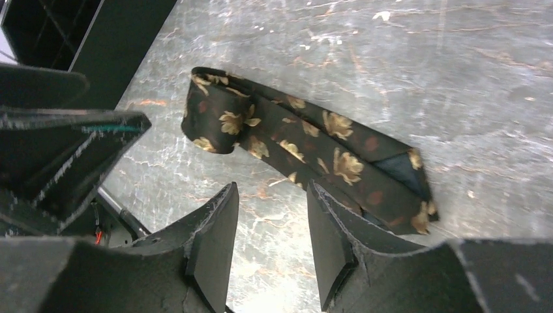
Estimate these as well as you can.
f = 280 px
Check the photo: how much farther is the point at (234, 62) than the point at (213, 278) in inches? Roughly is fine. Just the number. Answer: 9
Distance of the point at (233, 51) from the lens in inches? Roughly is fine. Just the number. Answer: 12
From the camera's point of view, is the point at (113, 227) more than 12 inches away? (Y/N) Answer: Y
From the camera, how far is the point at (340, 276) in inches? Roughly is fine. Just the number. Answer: 3
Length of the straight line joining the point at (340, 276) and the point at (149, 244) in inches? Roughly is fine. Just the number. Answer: 2
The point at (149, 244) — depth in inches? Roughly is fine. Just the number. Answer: 3
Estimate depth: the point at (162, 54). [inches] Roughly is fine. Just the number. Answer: 15
